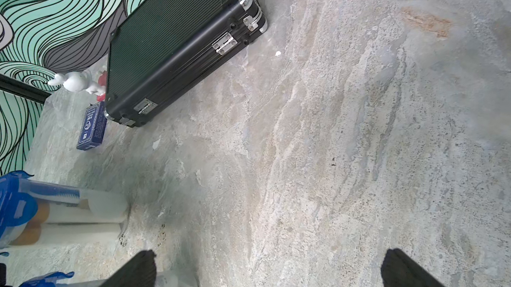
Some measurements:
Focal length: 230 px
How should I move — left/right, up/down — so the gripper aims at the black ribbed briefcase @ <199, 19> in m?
0.096 to the left / 0.071 up
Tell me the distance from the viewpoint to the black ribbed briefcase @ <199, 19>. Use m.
0.335
